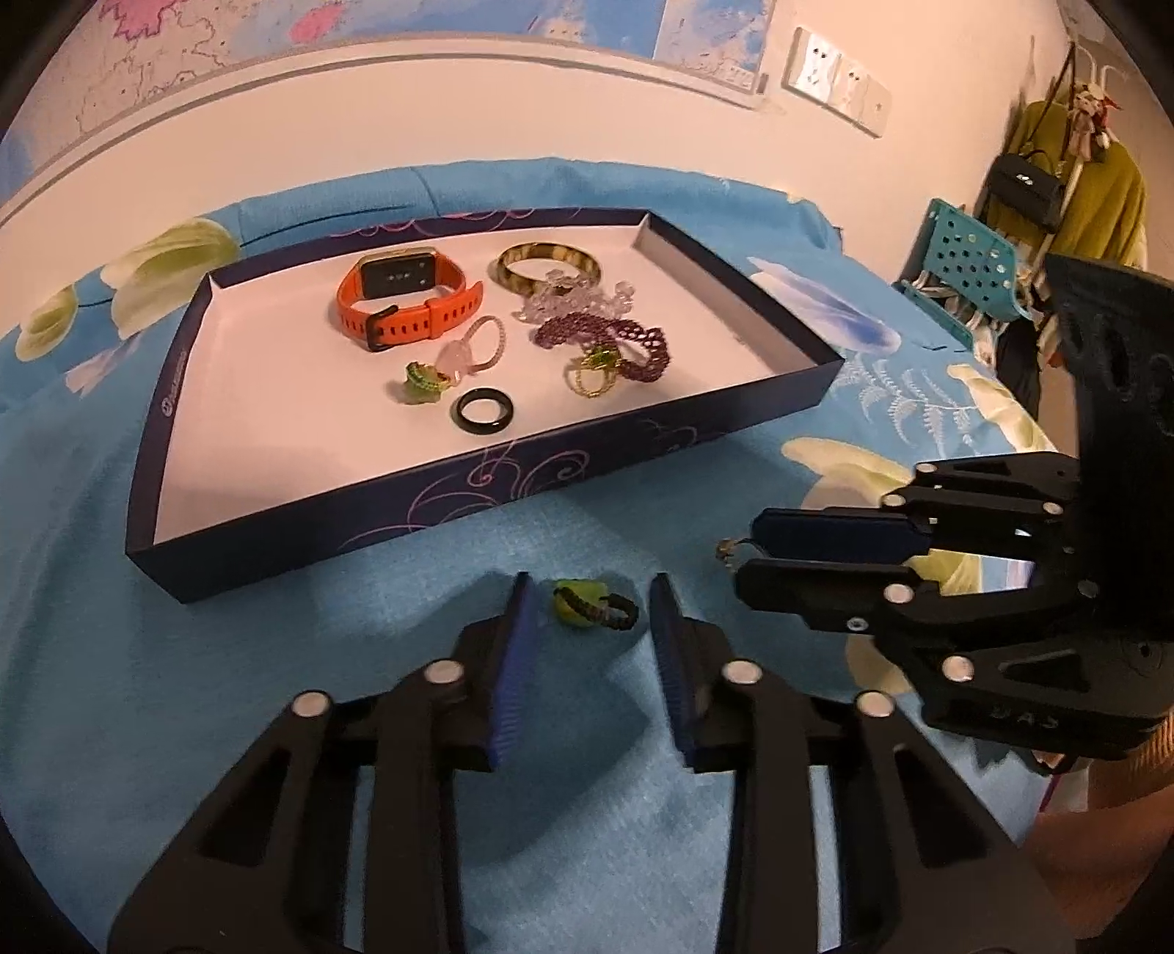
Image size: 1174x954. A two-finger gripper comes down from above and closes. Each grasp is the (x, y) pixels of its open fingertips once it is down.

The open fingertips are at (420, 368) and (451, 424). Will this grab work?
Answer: Yes

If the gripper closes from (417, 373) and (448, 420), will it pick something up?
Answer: Yes

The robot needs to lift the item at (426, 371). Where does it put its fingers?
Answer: [[375, 412], [486, 385]]

